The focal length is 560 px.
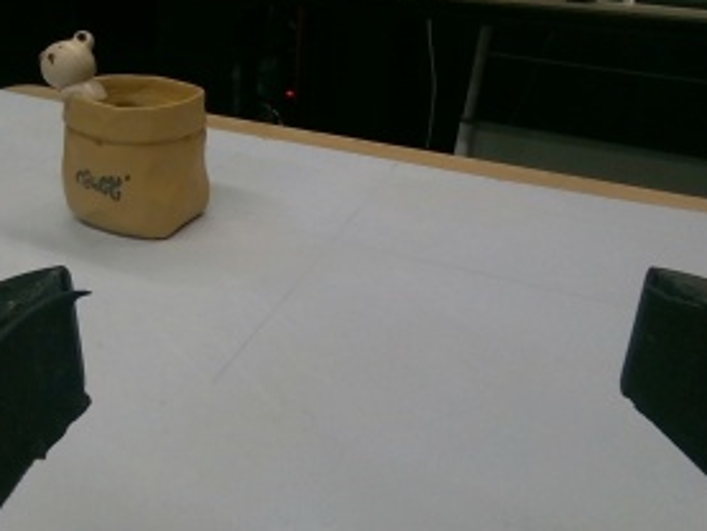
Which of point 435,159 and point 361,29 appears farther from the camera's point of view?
point 361,29

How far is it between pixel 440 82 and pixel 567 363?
5.139ft

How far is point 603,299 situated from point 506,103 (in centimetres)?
149.2

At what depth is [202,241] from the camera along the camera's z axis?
0.32 m

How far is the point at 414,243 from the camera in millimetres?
335

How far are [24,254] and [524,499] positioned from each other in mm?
269

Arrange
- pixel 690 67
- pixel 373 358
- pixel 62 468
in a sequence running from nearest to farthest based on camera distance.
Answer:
pixel 62 468 → pixel 373 358 → pixel 690 67

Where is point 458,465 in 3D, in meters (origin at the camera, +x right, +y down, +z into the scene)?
(0.036, 0.070, 0.196)

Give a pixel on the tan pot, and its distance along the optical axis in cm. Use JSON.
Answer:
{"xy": [136, 157], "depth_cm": 28.5}

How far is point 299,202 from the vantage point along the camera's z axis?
14.63 inches

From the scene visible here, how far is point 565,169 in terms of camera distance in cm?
168.9

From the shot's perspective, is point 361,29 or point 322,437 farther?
point 361,29

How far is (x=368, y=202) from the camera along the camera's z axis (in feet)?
1.25

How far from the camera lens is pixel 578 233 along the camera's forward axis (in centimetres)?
36.3

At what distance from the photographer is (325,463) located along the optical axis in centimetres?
19.0

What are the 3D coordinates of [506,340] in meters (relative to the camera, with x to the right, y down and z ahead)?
(0.069, 0.035, 0.260)

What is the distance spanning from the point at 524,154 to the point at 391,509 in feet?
5.45

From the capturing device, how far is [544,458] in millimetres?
203
